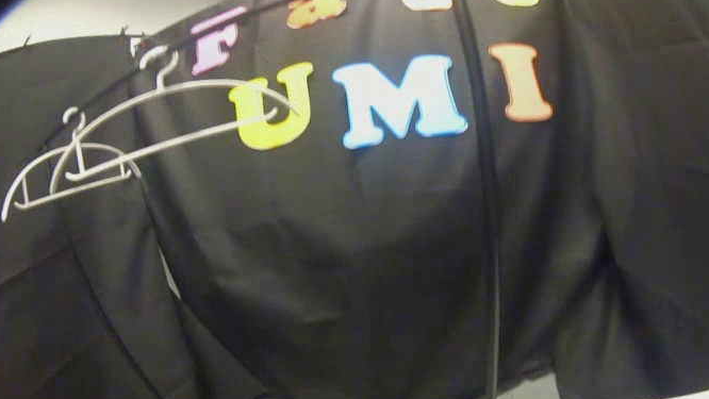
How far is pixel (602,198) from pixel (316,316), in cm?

98.2 cm

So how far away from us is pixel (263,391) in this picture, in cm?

114.2 cm

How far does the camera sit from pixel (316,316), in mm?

984 mm

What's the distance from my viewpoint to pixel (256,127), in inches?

42.9 in

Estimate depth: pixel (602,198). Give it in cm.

84.0 cm

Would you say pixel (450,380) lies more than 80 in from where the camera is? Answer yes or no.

No

